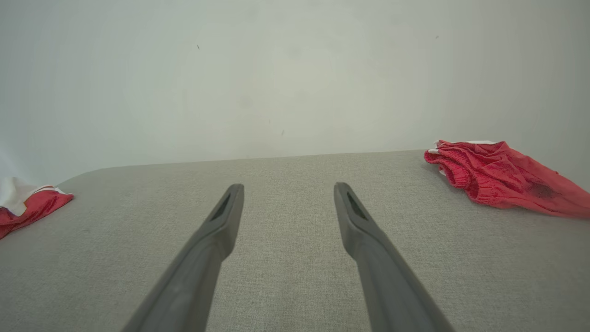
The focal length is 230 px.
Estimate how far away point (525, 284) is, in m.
0.187
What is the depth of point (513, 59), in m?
0.487
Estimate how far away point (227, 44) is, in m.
0.552
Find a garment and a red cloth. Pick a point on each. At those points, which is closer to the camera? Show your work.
Garment: pixel (39, 198), depth ~ 37.4 cm
Red cloth: pixel (504, 181), depth ~ 26.3 cm
Depths: 26.3 < 37.4
Closer: red cloth
